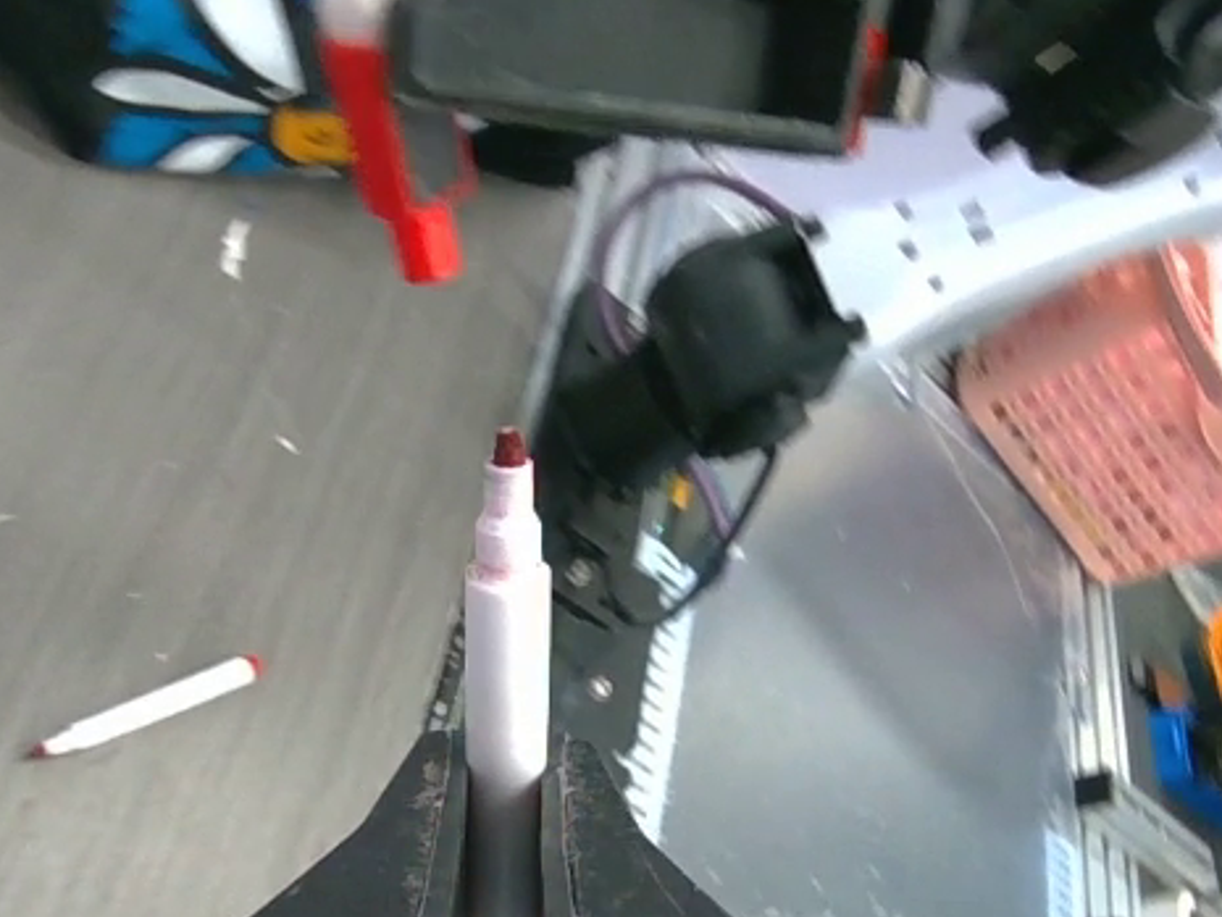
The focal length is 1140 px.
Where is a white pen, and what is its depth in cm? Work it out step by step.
Location: (227, 676)
Endpoints: (36, 755), (262, 663)
Apparent span = √((262 − 36)² + (755 − 663)²) = 244 px
Real span ≈ 8.4 cm
Distance = focal length × real span / apparent span = 1140 × 8.4 / 244 = 39.2 cm
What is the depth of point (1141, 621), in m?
3.25
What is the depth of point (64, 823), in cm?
35.8
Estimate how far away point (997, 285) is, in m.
0.45
